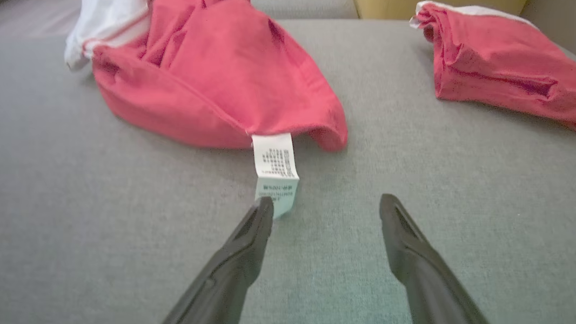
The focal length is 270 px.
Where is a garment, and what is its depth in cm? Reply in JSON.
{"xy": [501, 67], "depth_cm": 22.2}
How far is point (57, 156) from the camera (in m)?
0.206
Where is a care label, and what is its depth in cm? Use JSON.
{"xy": [273, 148], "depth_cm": 16.7}
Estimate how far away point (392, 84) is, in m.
0.266
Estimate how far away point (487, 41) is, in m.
0.230
